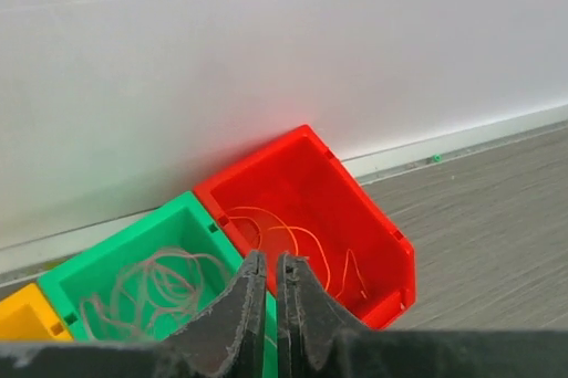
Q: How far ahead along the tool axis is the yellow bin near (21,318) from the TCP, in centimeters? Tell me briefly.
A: 5.7 centimeters in the pointing direction.
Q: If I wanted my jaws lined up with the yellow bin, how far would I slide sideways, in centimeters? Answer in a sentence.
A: My estimate is 16.5 centimeters left.
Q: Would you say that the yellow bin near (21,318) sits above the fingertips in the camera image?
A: No.
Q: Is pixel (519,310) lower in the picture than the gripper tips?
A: Yes.
